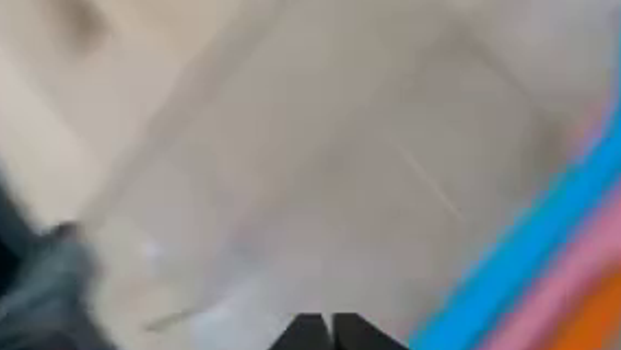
how far away is the spot at pixel 130,274 from the camera in this shot
In inches, please. Round it. Answer in a sentence. Along the camera's viewing axis, the spot at pixel 130,274 is 11 in out.
What's the range from the camera to the spot at pixel 259,313 (inches)? Round it. Answer in a sentence. The spot at pixel 259,313 lies at roughly 10 in from the camera.
Given the spot at pixel 283,191 and the spot at pixel 608,14, return the one closer to the camera. Answer in a sentence. Depth-wise, of the spot at pixel 283,191 and the spot at pixel 608,14, the nearer is the spot at pixel 608,14.
Depth check: which is nearer the camera, the spot at pixel 399,184 or the spot at pixel 611,171? Answer in a sentence. Between the spot at pixel 611,171 and the spot at pixel 399,184, the nearer to the camera turns out to be the spot at pixel 611,171.
What is the distance between the camera and the spot at pixel 416,318 (inches)? Round it. Answer in a sentence. The estimated depth of the spot at pixel 416,318 from the camera is 9 in.
